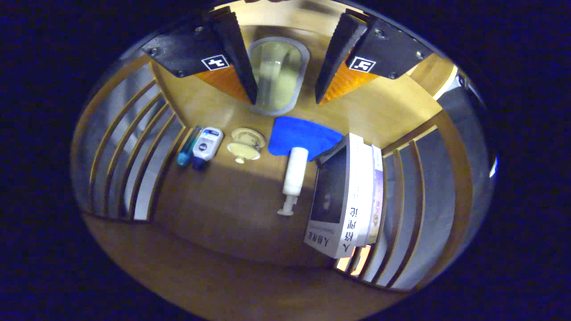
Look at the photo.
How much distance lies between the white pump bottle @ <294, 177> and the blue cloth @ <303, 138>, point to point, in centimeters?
Best guess: 10.7 cm.
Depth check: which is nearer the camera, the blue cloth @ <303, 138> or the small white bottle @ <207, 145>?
The blue cloth is closer to the camera.
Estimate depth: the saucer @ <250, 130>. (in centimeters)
Around 31.9 cm.
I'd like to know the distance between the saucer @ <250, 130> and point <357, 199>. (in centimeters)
They're about 27.4 cm apart.
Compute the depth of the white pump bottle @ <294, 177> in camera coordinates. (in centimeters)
Looks like 32.9 cm.
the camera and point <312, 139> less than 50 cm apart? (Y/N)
Y
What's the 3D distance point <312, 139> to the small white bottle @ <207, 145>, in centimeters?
25.8 cm or so.
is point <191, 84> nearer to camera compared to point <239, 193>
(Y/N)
Y
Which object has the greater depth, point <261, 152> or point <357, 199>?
Point <261, 152> lies farther out.
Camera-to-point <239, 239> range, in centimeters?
Approximately 29.2 cm.
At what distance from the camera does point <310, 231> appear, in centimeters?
I'd estimate 29.0 cm.
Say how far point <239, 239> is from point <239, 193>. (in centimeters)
Looks like 14.1 cm.
